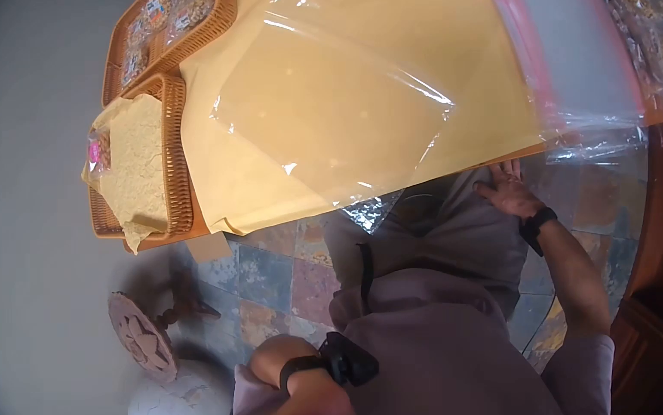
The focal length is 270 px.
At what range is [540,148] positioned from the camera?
0.679 feet

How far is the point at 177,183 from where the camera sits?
323 mm

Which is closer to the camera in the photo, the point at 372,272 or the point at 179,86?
the point at 179,86

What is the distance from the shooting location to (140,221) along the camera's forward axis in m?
0.378

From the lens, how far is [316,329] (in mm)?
1154

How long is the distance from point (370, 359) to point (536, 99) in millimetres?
303

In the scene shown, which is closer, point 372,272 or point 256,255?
point 372,272

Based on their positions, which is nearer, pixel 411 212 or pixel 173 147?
pixel 173 147

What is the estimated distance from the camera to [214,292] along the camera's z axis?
1.310m

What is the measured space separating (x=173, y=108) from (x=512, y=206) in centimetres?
57.9

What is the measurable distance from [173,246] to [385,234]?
1326mm

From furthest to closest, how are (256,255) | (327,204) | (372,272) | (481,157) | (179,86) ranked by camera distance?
(256,255) > (372,272) > (179,86) > (327,204) > (481,157)

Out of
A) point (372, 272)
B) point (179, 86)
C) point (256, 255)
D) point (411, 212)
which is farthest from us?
point (256, 255)

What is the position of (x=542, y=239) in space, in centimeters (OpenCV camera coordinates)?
(34.1, 5.4, 32.7)

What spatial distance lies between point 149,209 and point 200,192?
13.7 cm

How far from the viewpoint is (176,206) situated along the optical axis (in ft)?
1.048

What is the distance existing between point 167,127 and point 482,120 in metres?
0.385

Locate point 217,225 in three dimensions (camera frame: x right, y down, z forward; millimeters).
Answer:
(-150, 25, 326)

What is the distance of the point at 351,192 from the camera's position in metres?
0.277

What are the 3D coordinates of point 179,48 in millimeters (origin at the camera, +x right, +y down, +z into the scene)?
(-226, -230, 288)

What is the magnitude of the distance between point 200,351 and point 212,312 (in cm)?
39.9

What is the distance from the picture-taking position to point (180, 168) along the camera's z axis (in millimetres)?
331

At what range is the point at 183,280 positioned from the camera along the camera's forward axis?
1.351 metres
